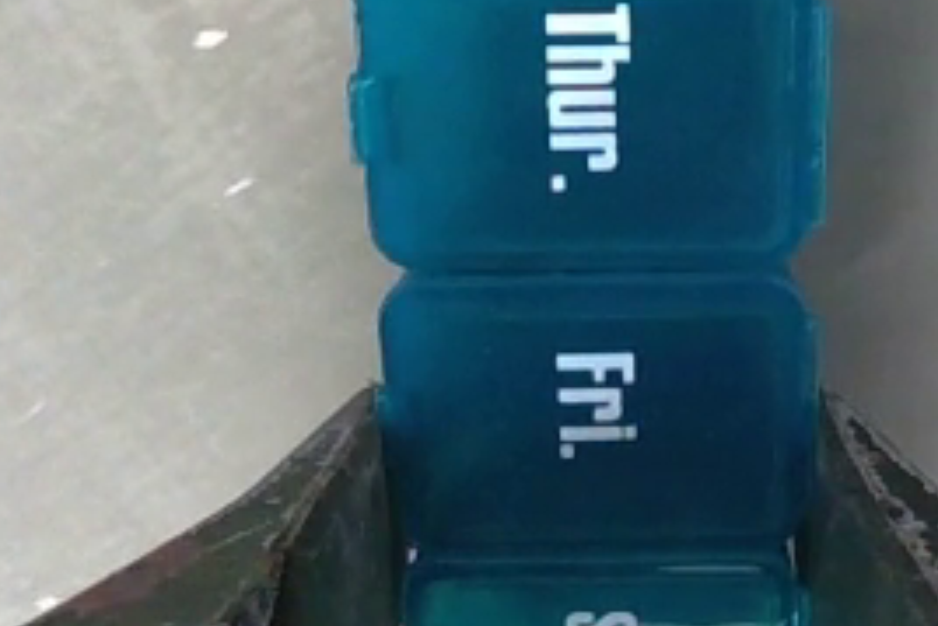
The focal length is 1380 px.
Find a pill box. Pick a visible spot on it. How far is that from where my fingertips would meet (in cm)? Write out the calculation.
Where the fingertips would meet: at (609, 422), depth ≈ 14.9 cm
Pill box: at (568, 103), depth ≈ 11.7 cm
Forward = object depth - fingertip depth = 11.7 - 14.9 = -3.2 cm
Right of the fingertips ≈ -0.3 cm
Down from the fingertips ≈ -3.1 cm
Straight-line distance = √(forward² + right² + down²) = √((-3.2)² + (-0.3)² + (-3.1)²) = 4.5 cm
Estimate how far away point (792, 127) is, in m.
0.119
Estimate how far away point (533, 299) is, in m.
0.124
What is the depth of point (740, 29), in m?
0.116
